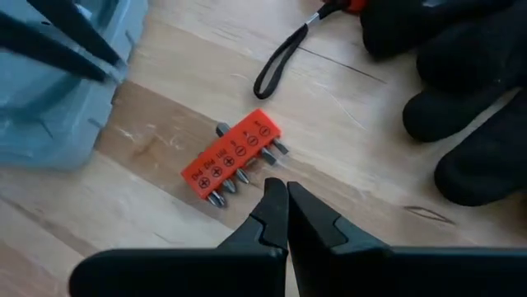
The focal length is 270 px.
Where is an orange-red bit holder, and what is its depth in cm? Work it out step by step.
Position in the image: (235, 148)
Opposite edges: (191, 186), (270, 119)
Apparent size = √((270 − 191)² + (186 − 119)²) = 104 px
True size ≈ 5.1 cm
Distance = focal length × true size / apparent size = 270 × 5.1 / 104 = 13.2 cm
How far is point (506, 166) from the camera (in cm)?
10.5
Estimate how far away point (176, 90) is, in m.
0.158
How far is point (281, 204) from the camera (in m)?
0.082
